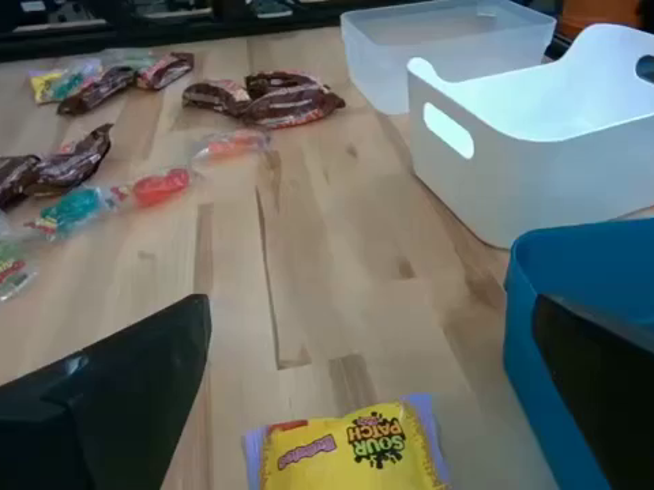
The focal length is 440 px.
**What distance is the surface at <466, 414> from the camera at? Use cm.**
Roughly 18.8 centimeters.

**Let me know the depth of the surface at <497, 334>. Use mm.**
The depth is 216 millimeters.

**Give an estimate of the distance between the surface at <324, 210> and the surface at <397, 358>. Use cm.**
Looks like 11.6 centimeters.

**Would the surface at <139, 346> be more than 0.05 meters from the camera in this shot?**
Yes.

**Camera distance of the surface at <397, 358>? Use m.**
0.209 meters or so.

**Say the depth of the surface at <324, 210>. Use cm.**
Roughly 29.0 centimeters.

